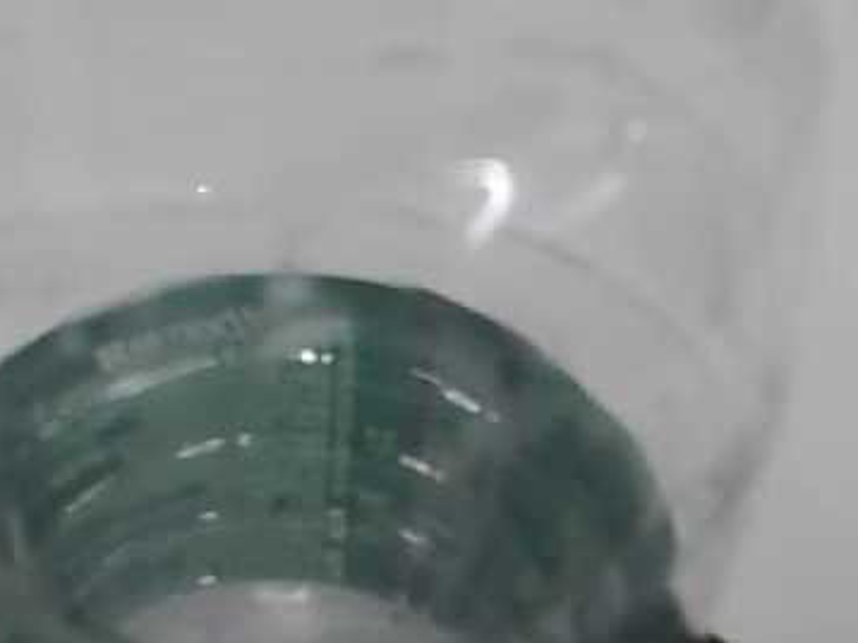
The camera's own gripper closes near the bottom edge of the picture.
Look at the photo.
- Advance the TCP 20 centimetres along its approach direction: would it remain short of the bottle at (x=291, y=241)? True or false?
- false
